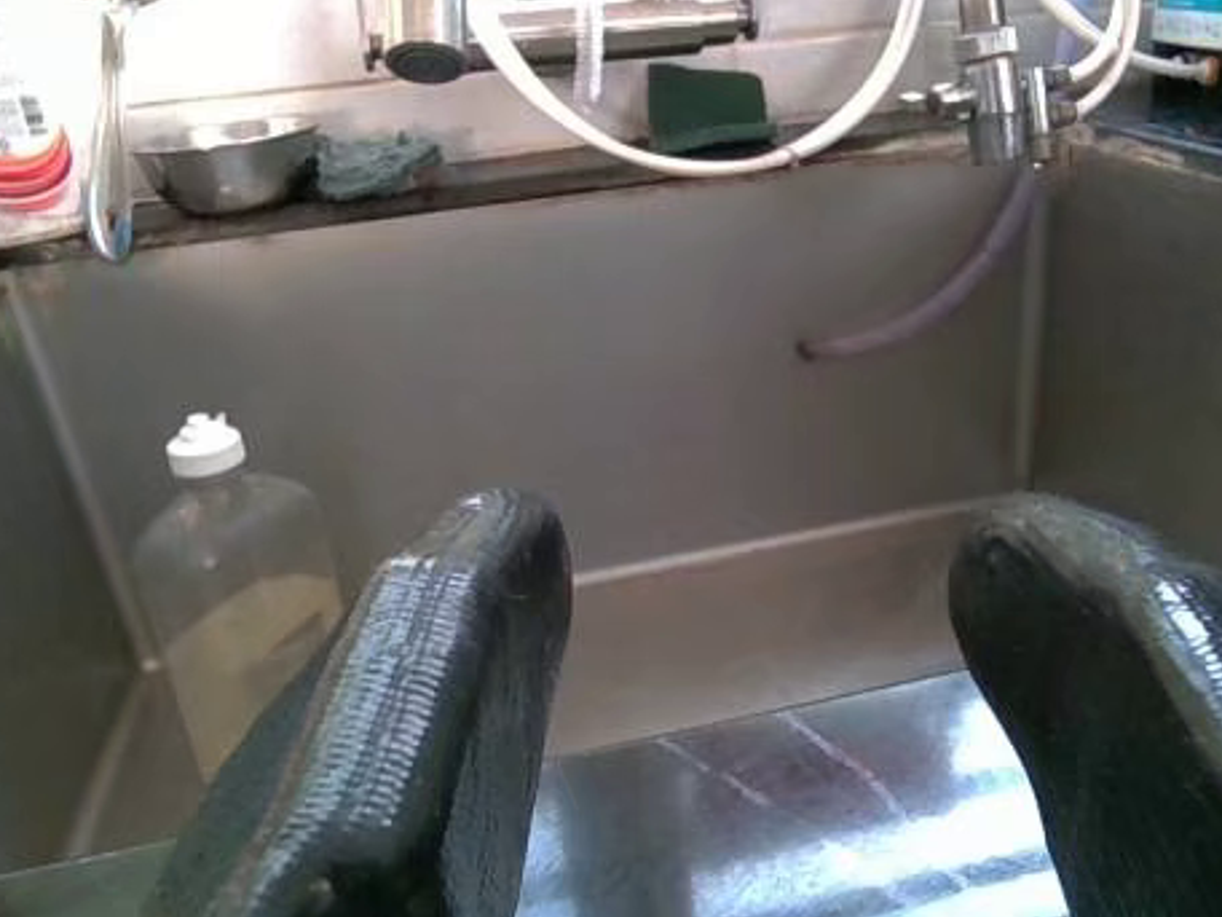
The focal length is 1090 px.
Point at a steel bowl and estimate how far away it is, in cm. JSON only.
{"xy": [247, 164], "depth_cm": 48.5}
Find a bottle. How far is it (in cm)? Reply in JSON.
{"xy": [229, 567], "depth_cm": 44.5}
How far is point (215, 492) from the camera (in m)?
0.436
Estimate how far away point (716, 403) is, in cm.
58.1
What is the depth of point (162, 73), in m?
0.498
